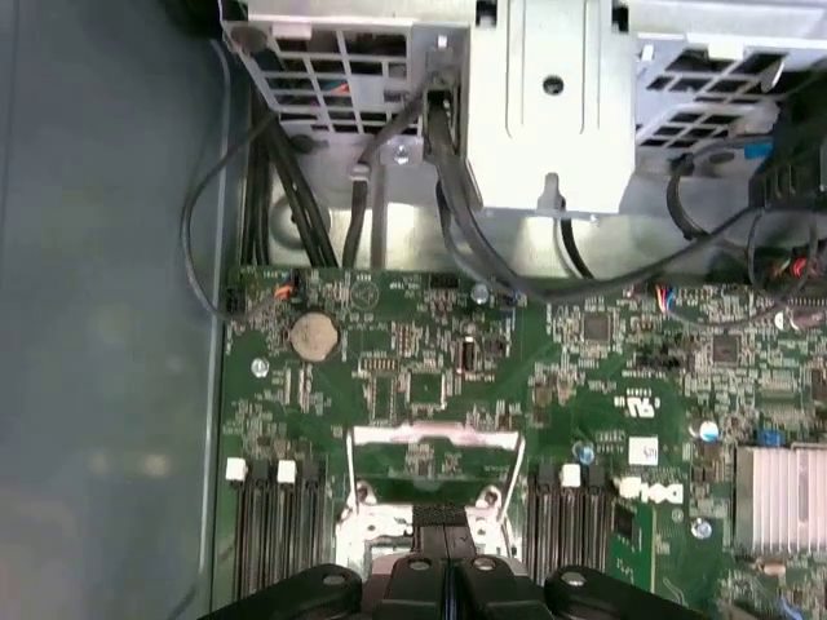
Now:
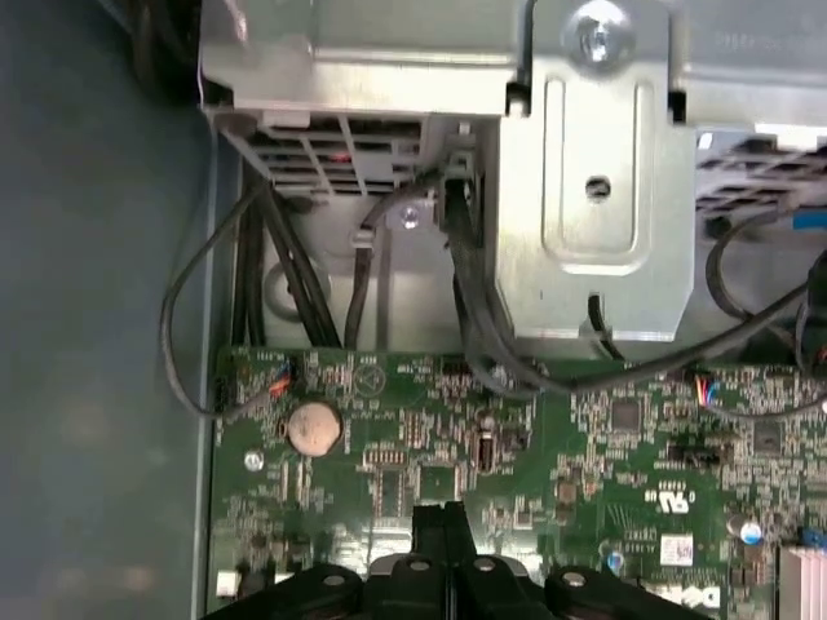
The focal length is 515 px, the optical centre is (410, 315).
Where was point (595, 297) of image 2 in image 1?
[552, 175]
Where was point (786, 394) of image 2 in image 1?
[742, 310]
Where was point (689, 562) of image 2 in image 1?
[654, 462]
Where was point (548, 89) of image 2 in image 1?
[511, 5]
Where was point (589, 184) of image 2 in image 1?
[546, 83]
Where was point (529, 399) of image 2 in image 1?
[508, 313]
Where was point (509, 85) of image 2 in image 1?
[479, 3]
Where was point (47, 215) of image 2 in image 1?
[95, 96]
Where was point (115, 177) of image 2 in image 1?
[146, 84]
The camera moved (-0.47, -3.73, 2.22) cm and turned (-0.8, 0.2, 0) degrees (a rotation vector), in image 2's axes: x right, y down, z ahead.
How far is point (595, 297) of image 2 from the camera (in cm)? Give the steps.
Same point in image 1: (552, 175)
Lens distortion: small
Without the rotation = (552, 175) rotated by (0.8, -0.2, 0) degrees = (551, 167)
Parallax in y = 167 − 297 = -130 px
Pixels from centre = 167 − 315 = -148 px
Depth = (focal length × move down − pixels from centre × move ahead) ÷ parallax = (515 × (-3.73) − (-148) × 2.22) ÷ (-130) = (-1920.95 − (-328.56)) ÷ (-130) = -1592.39 ÷ (-130) = 12.2 cm
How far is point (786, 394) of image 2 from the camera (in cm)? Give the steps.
Same point in image 1: (742, 310)
Lens distortion: small
Without the rotation = (742, 310) rotated by (0.8, -0.2, 0) degrees = (740, 303)
Parallax in y = 303 − 394 = -91 px
Pixels from centre = 303 − 315 = -12 px
Depth = (focal length × move down − pixels from centre × move ahead) ÷ parallax = (515 × (-3.73) − (-12) × 2.22) ÷ (-91) = (-1920.95 − (-26.64)) ÷ (-91) = -1894.31 ÷ (-91) = 20.8 cm
